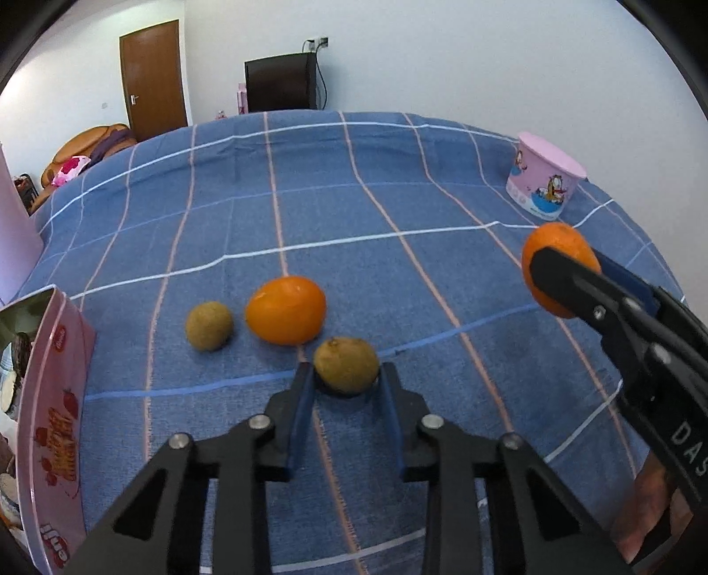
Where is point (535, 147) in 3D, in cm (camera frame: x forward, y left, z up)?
(21.8, -21.9, 17.9)

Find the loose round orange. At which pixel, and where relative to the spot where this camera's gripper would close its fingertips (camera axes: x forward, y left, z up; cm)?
[286, 310], offset (-1.0, 2.7, 3.1)

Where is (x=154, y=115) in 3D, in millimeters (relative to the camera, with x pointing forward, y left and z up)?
(2349, 2660, 2595)

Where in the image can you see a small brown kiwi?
[345, 365]

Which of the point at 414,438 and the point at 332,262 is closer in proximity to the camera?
the point at 414,438

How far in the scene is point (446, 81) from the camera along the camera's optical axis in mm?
755

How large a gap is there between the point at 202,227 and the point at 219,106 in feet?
10.083

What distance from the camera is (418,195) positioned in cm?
25.0

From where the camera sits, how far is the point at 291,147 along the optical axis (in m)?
0.253

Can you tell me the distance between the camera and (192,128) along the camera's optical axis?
23.5 cm

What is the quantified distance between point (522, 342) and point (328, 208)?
18.1 cm

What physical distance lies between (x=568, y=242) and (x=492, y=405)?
3.40 inches

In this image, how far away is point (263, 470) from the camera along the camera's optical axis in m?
0.063

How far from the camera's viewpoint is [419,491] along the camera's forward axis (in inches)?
3.62

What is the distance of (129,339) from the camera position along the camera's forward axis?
0.417ft

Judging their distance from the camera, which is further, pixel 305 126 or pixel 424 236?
pixel 305 126

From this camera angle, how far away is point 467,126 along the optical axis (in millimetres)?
298

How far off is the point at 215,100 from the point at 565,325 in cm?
336.0

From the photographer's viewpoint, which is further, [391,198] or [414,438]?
[391,198]
